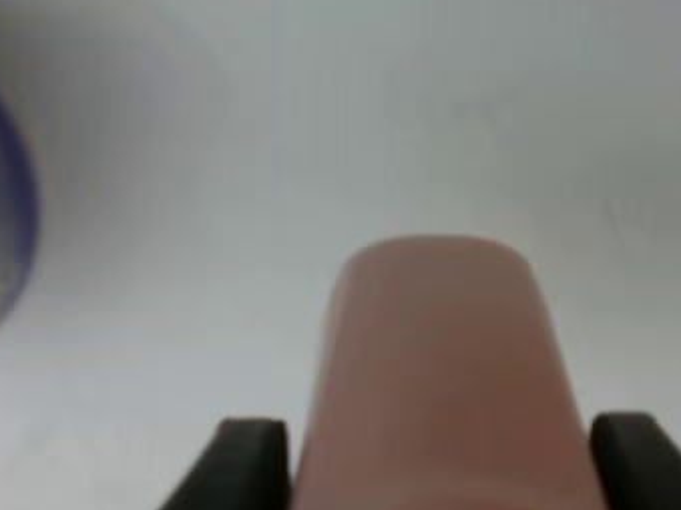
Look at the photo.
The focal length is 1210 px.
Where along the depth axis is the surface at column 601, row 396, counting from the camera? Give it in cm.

About 22.6cm

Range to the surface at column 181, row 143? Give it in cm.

About 22.3cm

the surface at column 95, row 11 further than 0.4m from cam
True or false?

False

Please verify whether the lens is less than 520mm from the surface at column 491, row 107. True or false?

True

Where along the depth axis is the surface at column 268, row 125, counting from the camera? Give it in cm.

About 22.0cm

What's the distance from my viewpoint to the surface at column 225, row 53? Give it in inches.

About 8.6in

